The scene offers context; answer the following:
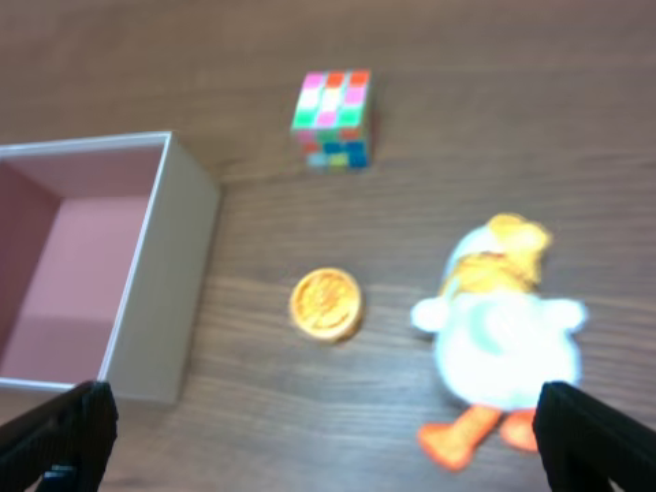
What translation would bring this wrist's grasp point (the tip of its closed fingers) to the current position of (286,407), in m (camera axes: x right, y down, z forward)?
(-0.028, 0.083, 0.227)

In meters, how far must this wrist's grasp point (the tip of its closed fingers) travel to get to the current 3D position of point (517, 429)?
0.216

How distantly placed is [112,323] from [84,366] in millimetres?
42

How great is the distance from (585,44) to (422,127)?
16.1 cm

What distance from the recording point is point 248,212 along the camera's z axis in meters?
0.401

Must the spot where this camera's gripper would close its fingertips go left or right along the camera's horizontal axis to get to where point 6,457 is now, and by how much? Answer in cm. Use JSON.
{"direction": "left", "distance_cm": 4.6}

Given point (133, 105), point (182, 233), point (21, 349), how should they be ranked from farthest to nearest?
1. point (133, 105)
2. point (21, 349)
3. point (182, 233)

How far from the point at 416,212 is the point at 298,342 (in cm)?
14.0

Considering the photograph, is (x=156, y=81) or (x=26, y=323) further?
(x=156, y=81)

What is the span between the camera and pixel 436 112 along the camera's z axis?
0.399 meters

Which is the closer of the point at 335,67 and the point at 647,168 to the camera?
the point at 647,168

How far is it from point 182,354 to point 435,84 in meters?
0.326

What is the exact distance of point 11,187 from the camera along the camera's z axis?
40.2 cm

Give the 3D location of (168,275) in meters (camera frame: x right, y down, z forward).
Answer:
(-0.120, 0.022, 0.331)

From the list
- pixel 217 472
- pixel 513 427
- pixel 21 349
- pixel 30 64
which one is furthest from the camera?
pixel 30 64

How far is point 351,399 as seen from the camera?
0.314 meters

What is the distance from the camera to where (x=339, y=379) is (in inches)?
12.66

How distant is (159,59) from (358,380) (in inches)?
17.57

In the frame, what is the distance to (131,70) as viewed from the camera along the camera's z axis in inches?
20.93

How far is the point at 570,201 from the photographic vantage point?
337mm

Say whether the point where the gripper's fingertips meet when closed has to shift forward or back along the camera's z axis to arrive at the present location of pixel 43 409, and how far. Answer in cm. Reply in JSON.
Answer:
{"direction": "back", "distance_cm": 1.9}

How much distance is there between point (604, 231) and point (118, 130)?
483 millimetres

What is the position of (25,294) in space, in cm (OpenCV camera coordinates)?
(-29.3, 4.7, 42.0)

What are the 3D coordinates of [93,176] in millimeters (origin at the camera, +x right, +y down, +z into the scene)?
(-221, -65, 410)

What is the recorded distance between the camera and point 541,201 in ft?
1.123

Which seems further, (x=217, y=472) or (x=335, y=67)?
(x=335, y=67)

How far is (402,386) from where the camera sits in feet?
1.018
